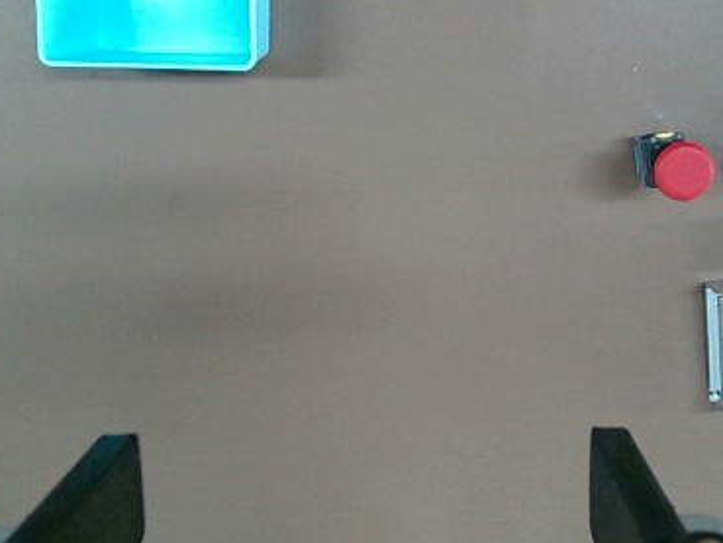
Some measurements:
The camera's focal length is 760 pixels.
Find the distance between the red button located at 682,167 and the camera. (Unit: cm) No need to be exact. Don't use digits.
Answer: Forty-nine centimetres
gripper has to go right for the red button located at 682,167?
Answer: Yep
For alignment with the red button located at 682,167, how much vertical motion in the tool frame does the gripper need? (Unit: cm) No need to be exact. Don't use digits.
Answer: Up three centimetres
